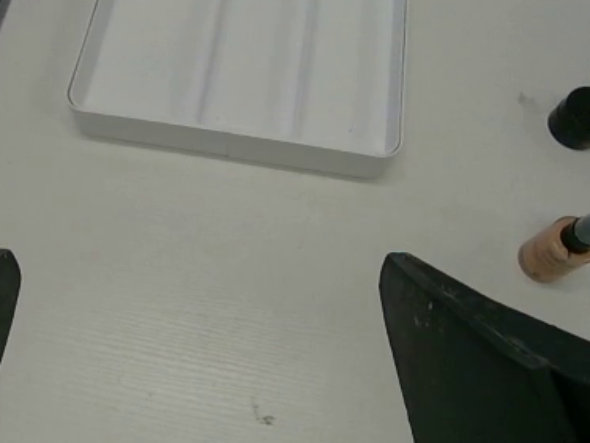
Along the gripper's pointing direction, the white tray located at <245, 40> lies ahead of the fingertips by 0.37 m.
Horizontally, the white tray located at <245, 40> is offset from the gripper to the right.
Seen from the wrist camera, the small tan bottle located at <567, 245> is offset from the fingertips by 0.25 m right.
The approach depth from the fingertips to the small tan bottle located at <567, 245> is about 0.17 m.
